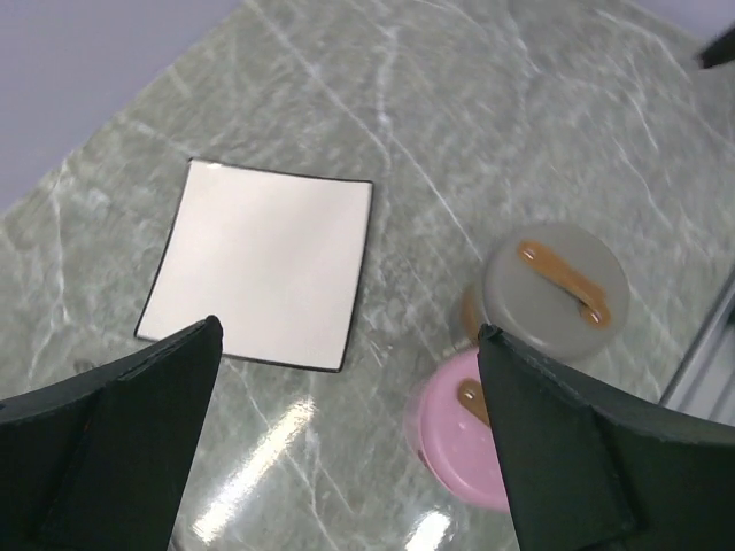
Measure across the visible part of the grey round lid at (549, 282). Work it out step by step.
Physical size ≈ 10.4 cm
Opposite edges: (495, 251), (622, 325)
Apparent size = √((622 − 495)² + (325 − 251)²) = 147 px
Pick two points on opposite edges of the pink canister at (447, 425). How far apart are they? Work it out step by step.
Physical size ≈ 8.5 cm
Opposite edges: (437, 371), (463, 500)
Apparent size = √((463 − 437)² + (500 − 371)²) = 132 px
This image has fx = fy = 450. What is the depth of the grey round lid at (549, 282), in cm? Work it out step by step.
Distance = focal length × physical size ÷ apparent size = 450 × 10.4 ÷ 147 = 31.8 cm
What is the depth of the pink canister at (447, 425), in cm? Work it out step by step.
Distance = focal length × physical size ÷ apparent size = 450 × 8.5 ÷ 132 = 29.0 cm
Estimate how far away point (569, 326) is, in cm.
31.9
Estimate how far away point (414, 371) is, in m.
0.468
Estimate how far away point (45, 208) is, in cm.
51.8
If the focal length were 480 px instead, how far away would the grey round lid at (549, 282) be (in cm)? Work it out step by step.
Distance = focal length × physical size ÷ apparent size = 480 × 10.4 ÷ 147 = 34.0 cm
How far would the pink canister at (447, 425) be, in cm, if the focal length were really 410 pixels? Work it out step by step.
Distance = focal length × physical size ÷ apparent size = 410 × 8.5 ÷ 132 = 26.4 cm
